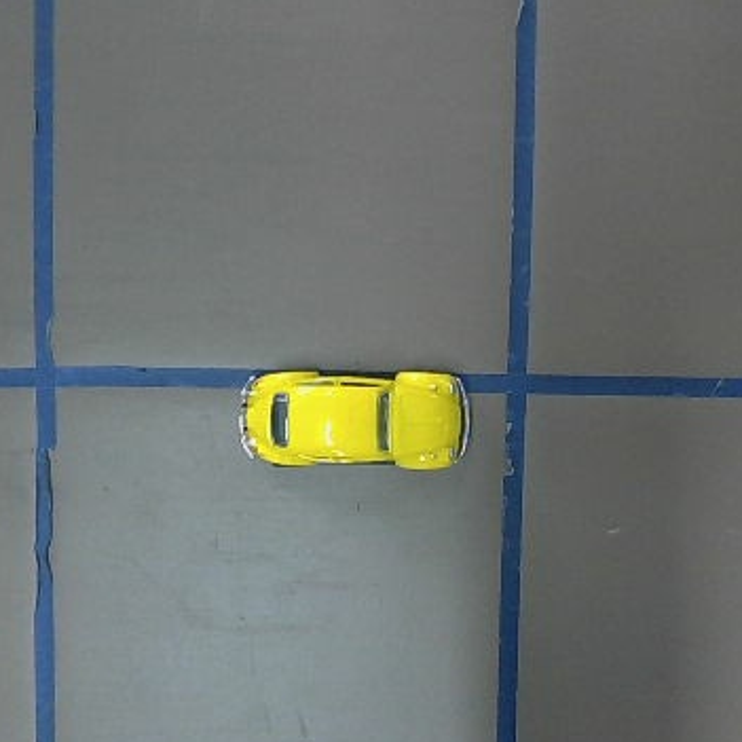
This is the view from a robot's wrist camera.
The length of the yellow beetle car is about 11.2 centimetres.
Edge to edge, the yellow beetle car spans 4.3 centimetres.
